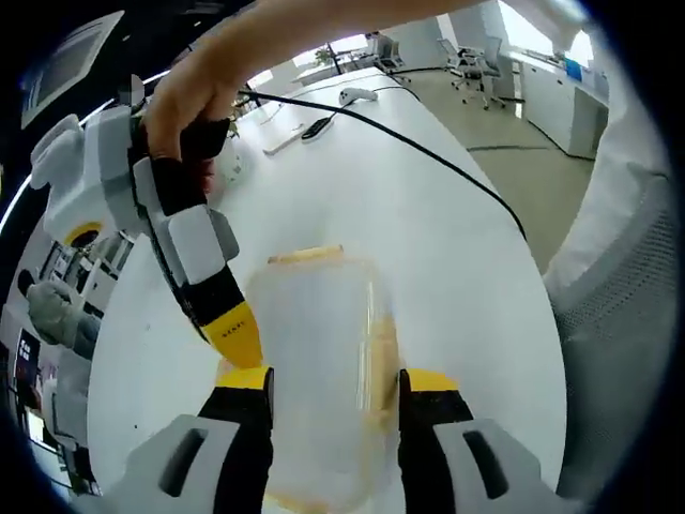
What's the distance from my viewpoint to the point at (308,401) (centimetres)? 17.5 centimetres
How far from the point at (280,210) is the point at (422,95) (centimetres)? 326.5 centimetres
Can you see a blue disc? No
